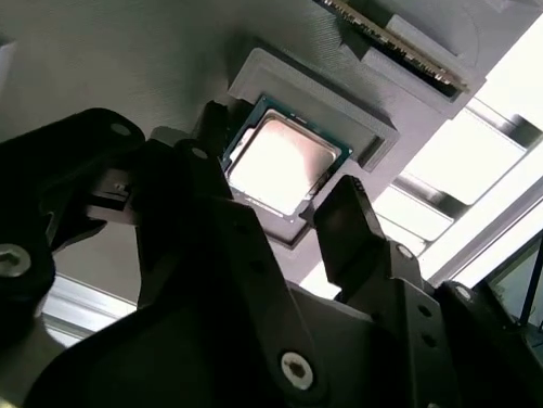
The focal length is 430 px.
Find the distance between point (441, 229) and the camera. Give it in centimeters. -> Roughly 19.4 centimeters from the viewpoint.
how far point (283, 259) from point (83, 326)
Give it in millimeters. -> About 115 millimeters apart.
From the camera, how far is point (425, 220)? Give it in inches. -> It's about 7.5 inches away.
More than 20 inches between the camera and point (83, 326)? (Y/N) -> N
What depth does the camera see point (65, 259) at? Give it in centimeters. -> Maybe 18.9 centimeters.
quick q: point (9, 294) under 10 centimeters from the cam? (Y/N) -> Y
